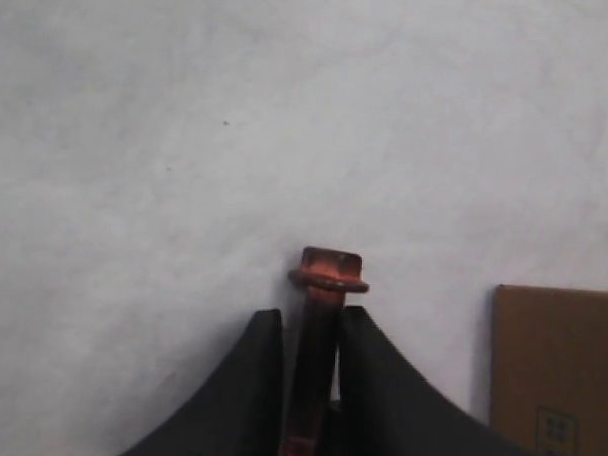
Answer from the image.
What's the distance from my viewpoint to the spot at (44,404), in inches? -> Approximately 4.2 inches.
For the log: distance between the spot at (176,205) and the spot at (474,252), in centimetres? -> I'd say 9.2 centimetres.
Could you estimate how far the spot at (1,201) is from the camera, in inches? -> That's 4.1 inches.
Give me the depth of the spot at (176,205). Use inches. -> Around 4.7 inches.
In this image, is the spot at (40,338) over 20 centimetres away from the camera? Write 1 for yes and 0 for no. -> 0
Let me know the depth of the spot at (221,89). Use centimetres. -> Roughly 12.3 centimetres from the viewpoint.
